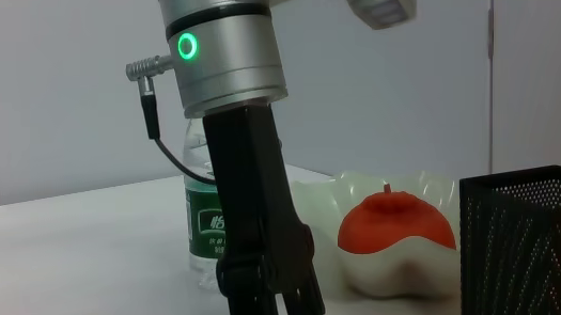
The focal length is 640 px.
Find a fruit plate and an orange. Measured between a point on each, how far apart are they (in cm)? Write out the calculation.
Fruit plate: pixel (374, 271), depth ≈ 45.2 cm
Orange: pixel (395, 222), depth ≈ 48.7 cm
Offset in the image plane ≈ 3.7 cm
Depth offset = 48.7 - 45.2 = 3.5 cm
Distance = √(offset in the image plane² + depth offset²) = √(3.7² + 3.5²) = 5.1 cm
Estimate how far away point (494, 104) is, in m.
0.65
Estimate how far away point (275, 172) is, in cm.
32.1
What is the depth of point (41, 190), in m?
0.88
